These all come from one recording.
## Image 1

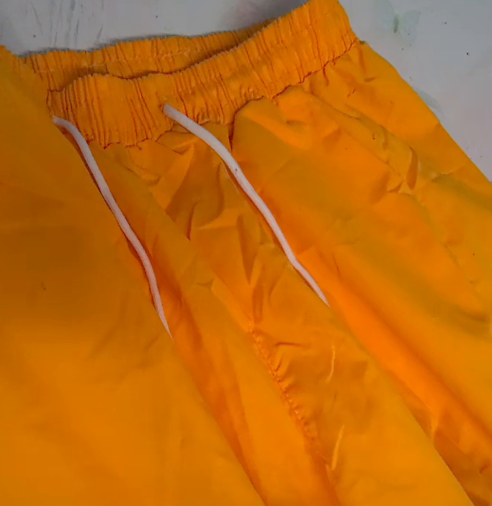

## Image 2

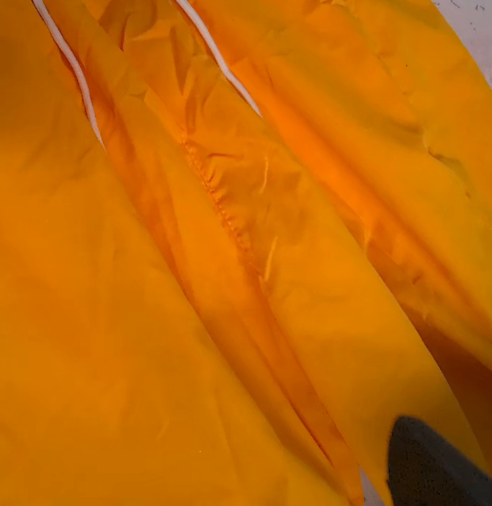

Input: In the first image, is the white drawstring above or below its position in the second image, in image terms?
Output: below
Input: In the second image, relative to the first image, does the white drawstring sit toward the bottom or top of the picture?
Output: top
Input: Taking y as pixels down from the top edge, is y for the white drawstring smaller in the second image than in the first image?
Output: yes
